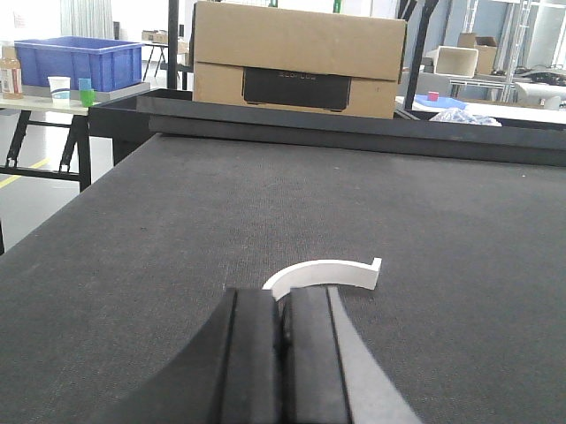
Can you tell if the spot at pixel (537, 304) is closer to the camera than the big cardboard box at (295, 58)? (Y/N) Y
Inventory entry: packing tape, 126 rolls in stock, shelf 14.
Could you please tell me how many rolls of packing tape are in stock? 126 rolls.
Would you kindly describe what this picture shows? A dark gripper reaches over a dark tabletop towards a curved white item, with a large brown box, a blue bin and other work tables in the background.
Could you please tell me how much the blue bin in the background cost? Sorry, the photo can't show its price.
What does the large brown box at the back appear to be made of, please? It appears to be cardboard.
